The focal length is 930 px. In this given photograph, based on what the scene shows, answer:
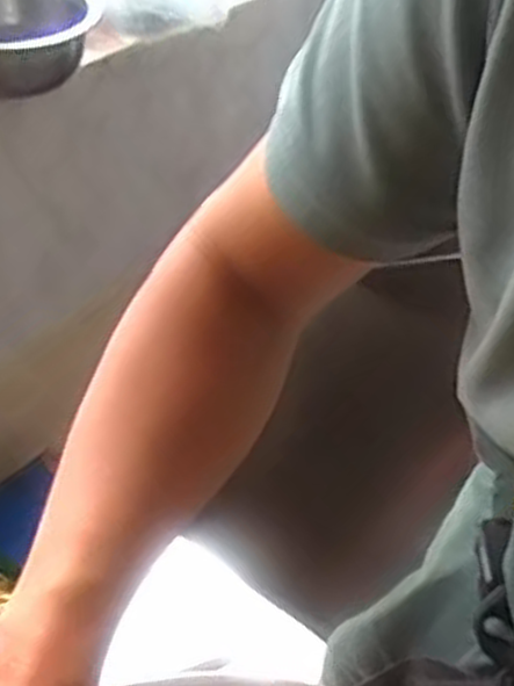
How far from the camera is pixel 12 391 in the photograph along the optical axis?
3.567ft

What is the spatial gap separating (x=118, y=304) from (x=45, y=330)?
11.2cm

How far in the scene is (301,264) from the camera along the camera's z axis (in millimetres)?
437

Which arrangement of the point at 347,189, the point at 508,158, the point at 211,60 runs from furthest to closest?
the point at 211,60 > the point at 347,189 > the point at 508,158

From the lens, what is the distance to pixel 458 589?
0.429m

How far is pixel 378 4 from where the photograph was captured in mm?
335

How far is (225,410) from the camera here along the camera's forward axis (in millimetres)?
443

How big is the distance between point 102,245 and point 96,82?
183mm

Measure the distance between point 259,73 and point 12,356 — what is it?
491mm

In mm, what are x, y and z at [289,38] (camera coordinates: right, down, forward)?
(43, -398, 1275)

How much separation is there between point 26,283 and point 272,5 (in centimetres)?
49.3

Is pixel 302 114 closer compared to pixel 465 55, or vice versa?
pixel 465 55

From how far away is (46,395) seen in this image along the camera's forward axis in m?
1.115

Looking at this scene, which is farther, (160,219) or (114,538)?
(160,219)

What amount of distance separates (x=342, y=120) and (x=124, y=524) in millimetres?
195

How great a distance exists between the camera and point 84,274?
1116mm

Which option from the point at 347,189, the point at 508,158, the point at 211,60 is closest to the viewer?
the point at 508,158

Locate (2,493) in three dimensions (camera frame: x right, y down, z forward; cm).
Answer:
(-30.1, 17.9, 109.2)

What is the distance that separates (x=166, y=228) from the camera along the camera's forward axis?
1.195 m

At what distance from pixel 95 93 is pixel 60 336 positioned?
0.276 meters

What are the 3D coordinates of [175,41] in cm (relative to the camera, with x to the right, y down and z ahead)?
(-9.4, -34.7, 111.9)

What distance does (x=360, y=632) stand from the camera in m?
0.503
